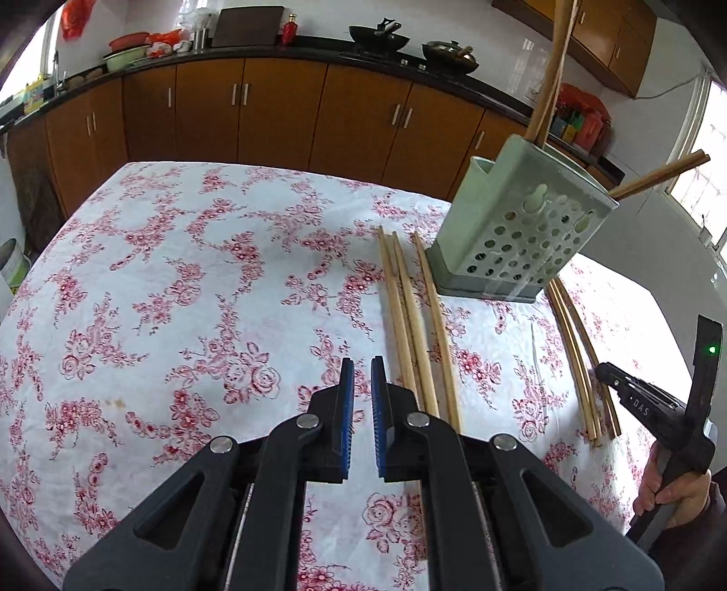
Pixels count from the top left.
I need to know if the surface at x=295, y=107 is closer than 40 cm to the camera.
no
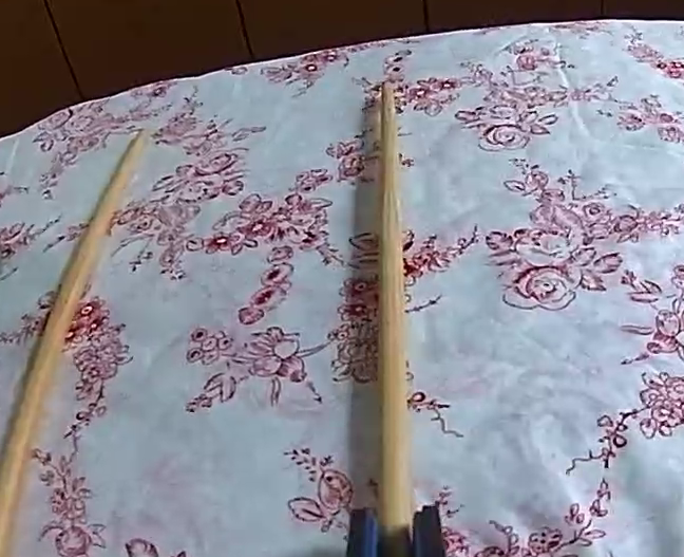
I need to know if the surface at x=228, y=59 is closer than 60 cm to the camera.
no
